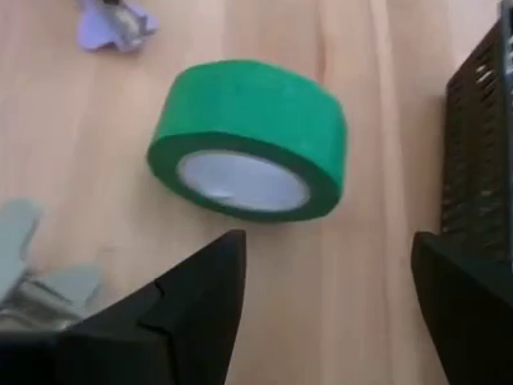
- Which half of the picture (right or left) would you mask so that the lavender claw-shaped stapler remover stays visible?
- right
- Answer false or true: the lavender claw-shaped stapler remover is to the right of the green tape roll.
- false
